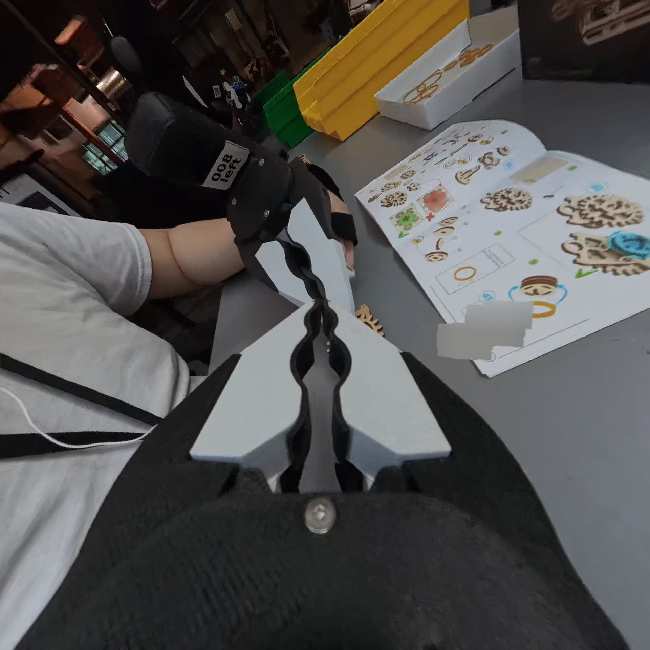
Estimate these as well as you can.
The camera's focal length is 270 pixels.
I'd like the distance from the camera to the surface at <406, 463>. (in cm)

6

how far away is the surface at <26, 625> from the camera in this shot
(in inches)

6

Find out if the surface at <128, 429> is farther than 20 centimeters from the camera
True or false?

True

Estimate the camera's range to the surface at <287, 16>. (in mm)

4180

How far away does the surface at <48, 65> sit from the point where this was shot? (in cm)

378

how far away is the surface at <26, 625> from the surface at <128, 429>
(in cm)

13

